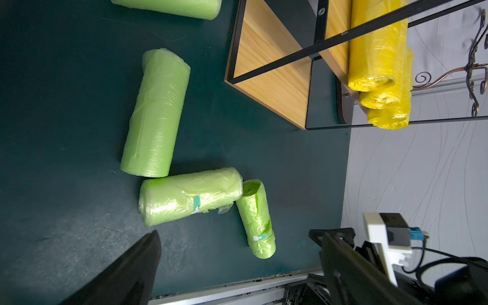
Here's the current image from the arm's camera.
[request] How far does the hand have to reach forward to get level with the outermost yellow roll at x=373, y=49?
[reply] 15.7 cm.
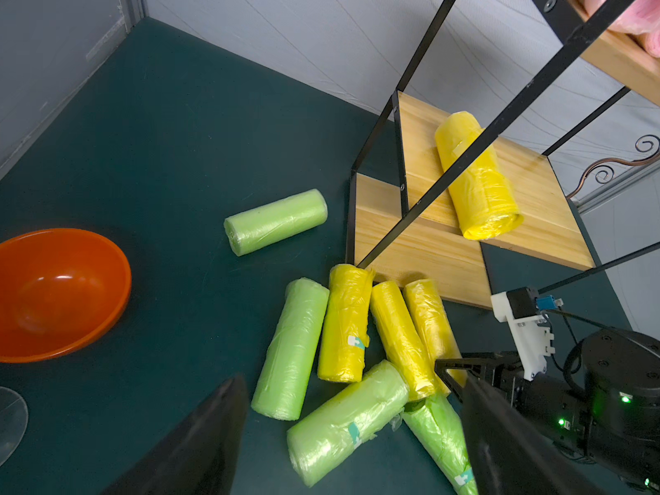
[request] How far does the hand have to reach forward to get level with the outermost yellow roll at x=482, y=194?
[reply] 19.7 cm.
